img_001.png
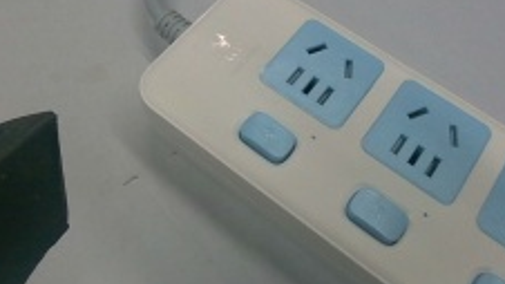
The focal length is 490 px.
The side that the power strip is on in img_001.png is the right.
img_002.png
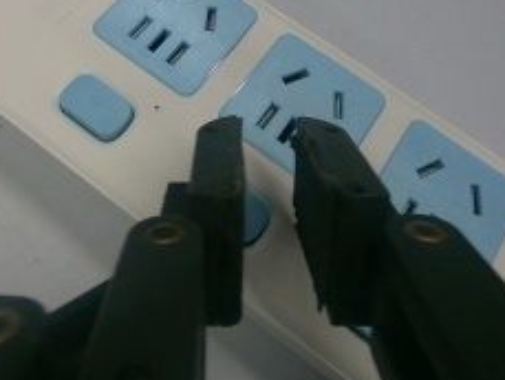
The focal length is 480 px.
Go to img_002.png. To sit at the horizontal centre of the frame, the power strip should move right.
